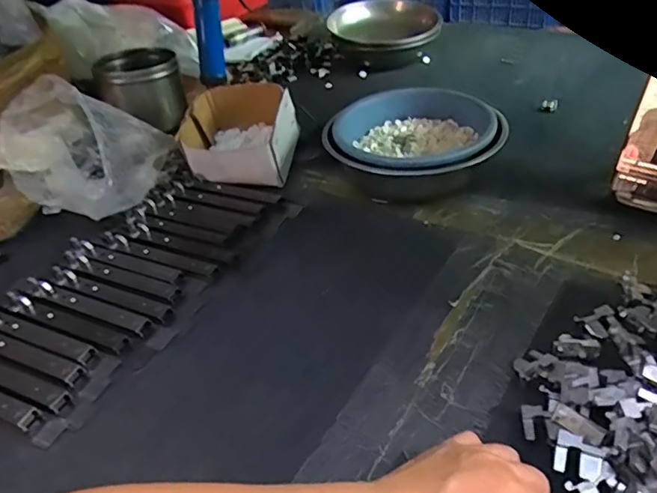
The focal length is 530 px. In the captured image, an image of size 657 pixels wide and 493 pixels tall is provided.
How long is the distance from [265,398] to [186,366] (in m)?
0.082

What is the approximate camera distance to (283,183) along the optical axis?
2.296 ft

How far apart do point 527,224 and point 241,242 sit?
32.6cm

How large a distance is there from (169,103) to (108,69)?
110 mm

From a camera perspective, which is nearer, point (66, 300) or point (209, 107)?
point (66, 300)

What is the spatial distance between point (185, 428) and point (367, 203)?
0.348 metres

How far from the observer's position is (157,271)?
0.564 meters

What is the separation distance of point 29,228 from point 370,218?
43.5 cm

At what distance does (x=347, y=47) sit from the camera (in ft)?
3.303

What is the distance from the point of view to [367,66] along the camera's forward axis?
95.6 centimetres

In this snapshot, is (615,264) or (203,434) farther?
(615,264)

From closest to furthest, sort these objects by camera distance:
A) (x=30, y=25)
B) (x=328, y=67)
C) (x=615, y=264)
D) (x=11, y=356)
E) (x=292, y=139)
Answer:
(x=11, y=356) → (x=615, y=264) → (x=292, y=139) → (x=30, y=25) → (x=328, y=67)

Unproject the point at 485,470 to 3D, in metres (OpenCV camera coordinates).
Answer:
(0.083, 0.119, 0.279)

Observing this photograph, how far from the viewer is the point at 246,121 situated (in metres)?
0.799

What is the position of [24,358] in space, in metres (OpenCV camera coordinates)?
(-0.273, 0.101, 0.473)

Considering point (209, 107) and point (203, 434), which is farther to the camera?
point (209, 107)

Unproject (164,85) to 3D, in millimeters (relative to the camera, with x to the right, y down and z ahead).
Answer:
(-257, -251, 824)

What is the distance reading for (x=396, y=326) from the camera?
0.491 metres

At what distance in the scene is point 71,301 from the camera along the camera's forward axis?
534 millimetres

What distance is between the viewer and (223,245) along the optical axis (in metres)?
0.605

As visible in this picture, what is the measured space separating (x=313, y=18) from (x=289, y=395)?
1067 millimetres

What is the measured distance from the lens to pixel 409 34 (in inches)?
38.52

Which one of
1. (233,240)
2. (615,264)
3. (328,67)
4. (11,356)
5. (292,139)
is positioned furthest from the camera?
(328,67)
